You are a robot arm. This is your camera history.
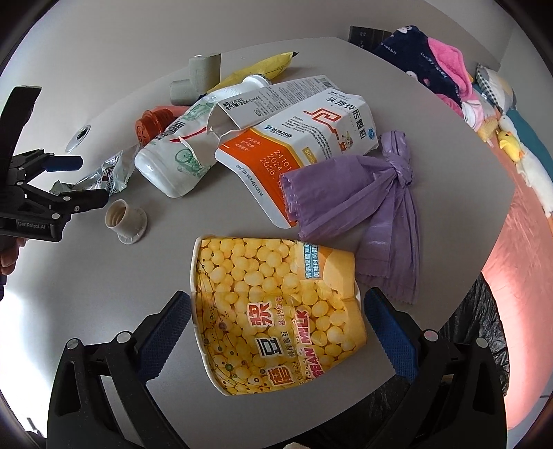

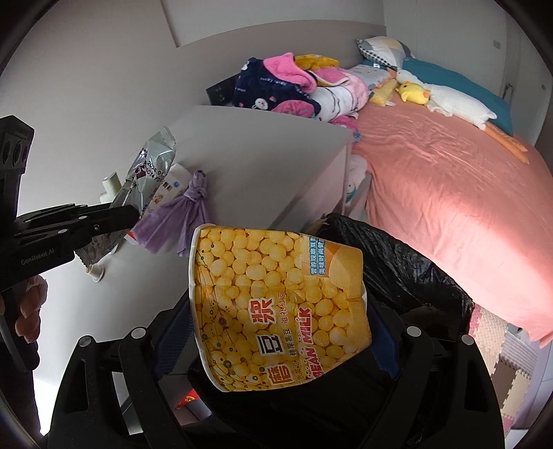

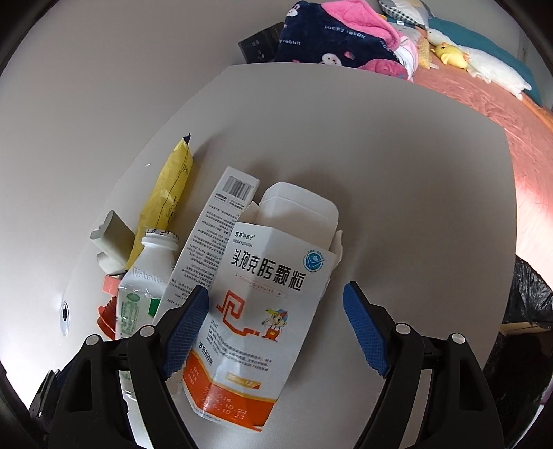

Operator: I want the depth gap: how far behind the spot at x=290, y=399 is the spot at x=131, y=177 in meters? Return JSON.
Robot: {"answer_m": 0.149}
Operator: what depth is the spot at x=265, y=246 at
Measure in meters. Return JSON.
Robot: {"answer_m": 0.101}
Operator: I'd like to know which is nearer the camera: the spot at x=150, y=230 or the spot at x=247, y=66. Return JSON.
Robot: {"answer": "spot at x=150, y=230"}
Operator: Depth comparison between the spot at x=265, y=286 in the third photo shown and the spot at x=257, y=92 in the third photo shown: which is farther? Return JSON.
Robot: {"answer": "spot at x=257, y=92 in the third photo shown"}
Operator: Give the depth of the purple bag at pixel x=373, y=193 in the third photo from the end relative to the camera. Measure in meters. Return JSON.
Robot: {"answer_m": 0.124}
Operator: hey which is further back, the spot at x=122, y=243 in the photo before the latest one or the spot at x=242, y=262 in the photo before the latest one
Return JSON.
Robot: {"answer": "spot at x=122, y=243 in the photo before the latest one"}
